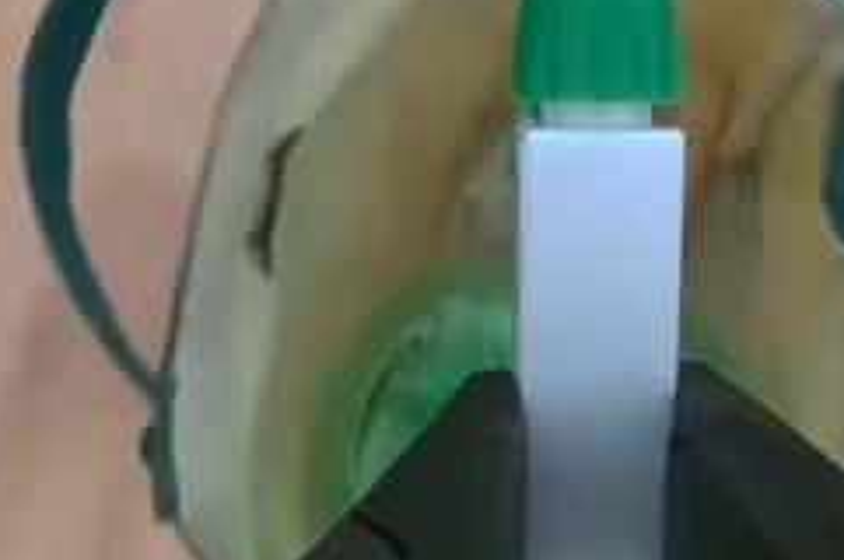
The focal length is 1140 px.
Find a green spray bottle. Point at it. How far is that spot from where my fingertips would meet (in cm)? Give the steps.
Where the fingertips would meet: pixel (583, 417), depth ≈ 10.9 cm
Green spray bottle: pixel (569, 253), depth ≈ 9.5 cm
Forward = object depth − fingertip depth = 9.5 − 10.9 = -1.4 cm
Right of the fingertips ≈ -0.3 cm
Down from the fingertips ≈ -1.6 cm
Distance = √(forward² + right² + down²) = √((-1.4)² + (-0.3)² + (-1.6)²) = 2.1 cm
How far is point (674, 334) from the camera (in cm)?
9.6
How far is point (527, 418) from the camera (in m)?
0.097
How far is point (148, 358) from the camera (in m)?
0.341
